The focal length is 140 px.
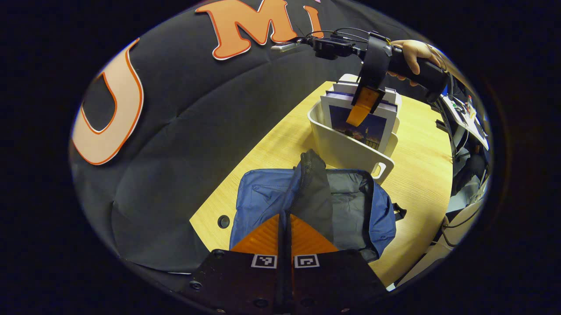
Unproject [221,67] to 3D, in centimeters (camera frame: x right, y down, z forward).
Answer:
(-15.5, -27.8, 26.5)

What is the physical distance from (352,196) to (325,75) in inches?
31.21

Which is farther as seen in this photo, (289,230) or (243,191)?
(243,191)

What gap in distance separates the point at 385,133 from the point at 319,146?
0.199 meters

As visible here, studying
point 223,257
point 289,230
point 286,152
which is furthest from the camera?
point 286,152

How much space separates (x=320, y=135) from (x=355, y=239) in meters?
0.315

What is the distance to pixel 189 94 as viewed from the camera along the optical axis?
0.252 meters

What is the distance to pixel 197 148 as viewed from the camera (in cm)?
35.6

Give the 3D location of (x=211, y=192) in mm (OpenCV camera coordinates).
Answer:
(-272, 145, 490)

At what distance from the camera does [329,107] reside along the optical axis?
288 millimetres

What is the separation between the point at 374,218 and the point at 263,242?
302 mm

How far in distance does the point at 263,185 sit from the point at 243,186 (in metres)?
0.053

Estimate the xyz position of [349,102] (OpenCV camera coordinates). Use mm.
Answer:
(141, -134, 237)

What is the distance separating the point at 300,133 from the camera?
557mm

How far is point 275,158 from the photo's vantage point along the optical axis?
0.525 metres

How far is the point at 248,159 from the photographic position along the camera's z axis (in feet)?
1.806

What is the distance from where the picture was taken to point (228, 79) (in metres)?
0.308

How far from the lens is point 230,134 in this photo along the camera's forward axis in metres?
0.434

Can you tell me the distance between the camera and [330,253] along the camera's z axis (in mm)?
65

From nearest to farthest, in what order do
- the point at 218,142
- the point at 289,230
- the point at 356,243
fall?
the point at 289,230
the point at 356,243
the point at 218,142

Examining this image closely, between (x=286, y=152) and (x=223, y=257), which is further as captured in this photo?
(x=286, y=152)

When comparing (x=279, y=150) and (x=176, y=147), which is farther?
(x=279, y=150)

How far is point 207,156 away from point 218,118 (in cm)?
14.0
